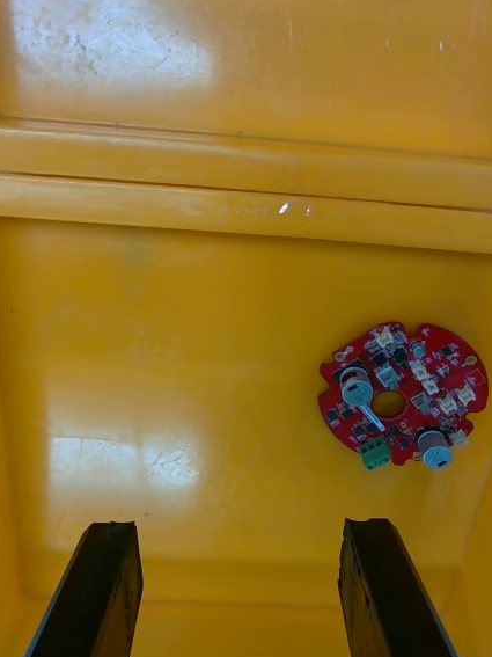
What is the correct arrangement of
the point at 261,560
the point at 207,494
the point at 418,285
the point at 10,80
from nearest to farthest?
1. the point at 10,80
2. the point at 418,285
3. the point at 207,494
4. the point at 261,560

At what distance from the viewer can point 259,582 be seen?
0.319 meters

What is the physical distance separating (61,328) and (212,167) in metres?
0.134

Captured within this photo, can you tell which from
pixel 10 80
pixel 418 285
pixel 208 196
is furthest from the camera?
pixel 418 285

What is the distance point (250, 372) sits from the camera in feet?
0.849

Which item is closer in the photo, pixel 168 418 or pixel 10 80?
pixel 10 80

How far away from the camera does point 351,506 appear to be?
296 millimetres

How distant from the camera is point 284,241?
0.232m

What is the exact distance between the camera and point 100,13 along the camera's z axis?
0.642 ft

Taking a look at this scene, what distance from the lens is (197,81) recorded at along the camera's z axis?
206 mm

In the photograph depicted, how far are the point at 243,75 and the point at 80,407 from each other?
0.197 m

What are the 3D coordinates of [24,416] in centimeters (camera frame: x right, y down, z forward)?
(-13.0, 5.2, 26.7)

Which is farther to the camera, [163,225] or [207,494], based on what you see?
[207,494]

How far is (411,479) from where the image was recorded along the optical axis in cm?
28.8

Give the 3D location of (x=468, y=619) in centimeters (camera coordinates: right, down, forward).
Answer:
(15.0, 19.7, 30.8)

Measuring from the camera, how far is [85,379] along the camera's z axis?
0.849ft

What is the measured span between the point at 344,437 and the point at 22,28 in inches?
10.41

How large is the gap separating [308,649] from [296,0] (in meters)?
0.385

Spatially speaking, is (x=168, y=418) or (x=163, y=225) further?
(x=168, y=418)

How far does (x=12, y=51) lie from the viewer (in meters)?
0.201

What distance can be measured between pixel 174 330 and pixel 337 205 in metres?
0.118

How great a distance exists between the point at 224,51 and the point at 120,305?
0.436 feet

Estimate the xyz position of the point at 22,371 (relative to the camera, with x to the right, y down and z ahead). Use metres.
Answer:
(-0.127, 0.024, 0.256)
